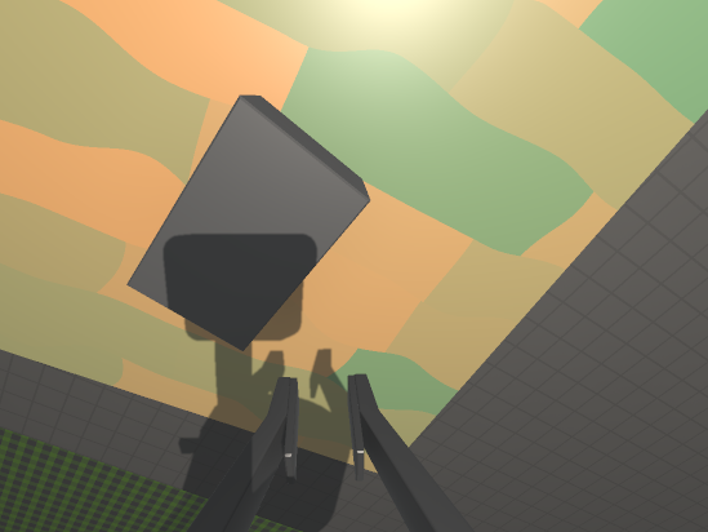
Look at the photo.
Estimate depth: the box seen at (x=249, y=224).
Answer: 13.0 cm
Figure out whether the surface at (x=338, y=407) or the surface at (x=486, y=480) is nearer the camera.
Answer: the surface at (x=338, y=407)
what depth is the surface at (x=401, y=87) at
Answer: 15.0 cm
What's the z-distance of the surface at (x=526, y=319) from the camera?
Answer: 20.6 cm
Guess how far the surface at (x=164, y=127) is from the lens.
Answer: 14.9 cm
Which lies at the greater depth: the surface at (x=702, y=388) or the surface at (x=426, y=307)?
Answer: the surface at (x=702, y=388)
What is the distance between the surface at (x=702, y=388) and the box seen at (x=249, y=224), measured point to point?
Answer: 29.4 cm
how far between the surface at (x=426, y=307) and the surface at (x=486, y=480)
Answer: 16.5 cm
